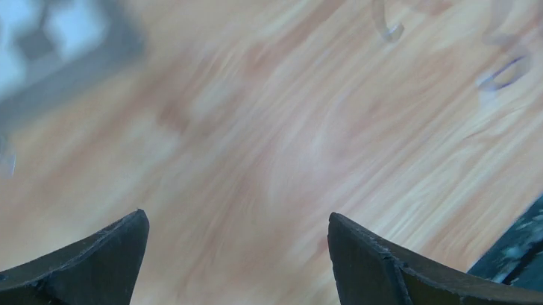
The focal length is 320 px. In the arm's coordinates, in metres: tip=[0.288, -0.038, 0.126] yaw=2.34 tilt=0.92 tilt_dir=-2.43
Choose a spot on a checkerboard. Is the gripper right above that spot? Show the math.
Checkerboard: at (4, 48)
Spot straight below the gripper: (225, 206)
Offset right in the picture: about -0.162 m
Offset up in the picture: about 0.113 m
Picture right, in the arm's axes = (cos(yaw), sin(yaw)) = (cos(2.34), sin(2.34)) = (-0.696, 0.718)
Picture up, in the arm's axes = (-sin(yaw), cos(yaw)) = (-0.718, -0.696)
Move = offset right * picture right + offset up * picture up = -0.162 * (-0.696, 0.718) + 0.113 * (-0.718, -0.696) = (0.032, -0.195) m
Goal = tip + move = (0.288, -0.038) + (0.032, -0.195) = (0.320, -0.233) m
Length of the move = sqrt(0.032^2 + (-0.195)^2) = 0.198 m
Lined up (within 0.02 m)? 0.198 >= 0.02, so no
